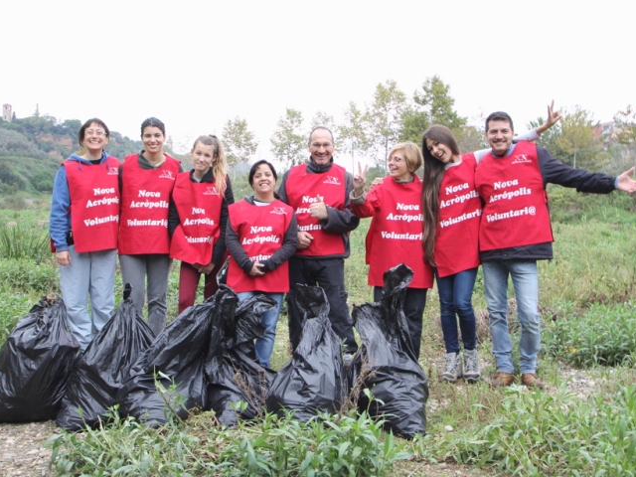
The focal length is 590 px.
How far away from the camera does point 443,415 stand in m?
3.56

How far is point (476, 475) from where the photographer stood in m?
2.80

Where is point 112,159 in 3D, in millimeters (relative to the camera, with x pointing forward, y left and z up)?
(4530, 1566, 603)

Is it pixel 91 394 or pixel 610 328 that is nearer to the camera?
pixel 91 394

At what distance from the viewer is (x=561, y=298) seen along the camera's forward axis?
6471 millimetres

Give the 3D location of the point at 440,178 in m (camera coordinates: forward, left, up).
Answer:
(4.25, -0.88, 0.43)

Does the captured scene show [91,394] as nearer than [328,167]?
Yes

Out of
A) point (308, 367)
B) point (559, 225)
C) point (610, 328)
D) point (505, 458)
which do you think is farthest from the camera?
point (559, 225)

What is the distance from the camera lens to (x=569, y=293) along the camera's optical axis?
669 cm

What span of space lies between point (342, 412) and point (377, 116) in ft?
102

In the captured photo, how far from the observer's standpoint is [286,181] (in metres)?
4.54

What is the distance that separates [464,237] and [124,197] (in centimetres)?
252

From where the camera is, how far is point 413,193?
14.2ft

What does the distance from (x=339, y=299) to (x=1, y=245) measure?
22.9 feet

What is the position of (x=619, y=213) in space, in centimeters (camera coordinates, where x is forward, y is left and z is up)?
(1580, -802, 67)

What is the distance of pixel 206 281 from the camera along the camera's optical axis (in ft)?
15.1

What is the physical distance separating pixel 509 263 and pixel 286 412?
1.97 meters

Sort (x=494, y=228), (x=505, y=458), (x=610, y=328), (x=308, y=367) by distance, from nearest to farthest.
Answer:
(x=505, y=458), (x=308, y=367), (x=494, y=228), (x=610, y=328)

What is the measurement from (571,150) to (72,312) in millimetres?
27332

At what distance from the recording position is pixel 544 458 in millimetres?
2743

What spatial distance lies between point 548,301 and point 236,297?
4.20 m

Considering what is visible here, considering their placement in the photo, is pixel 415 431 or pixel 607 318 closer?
pixel 415 431

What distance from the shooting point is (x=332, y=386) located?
3.21m
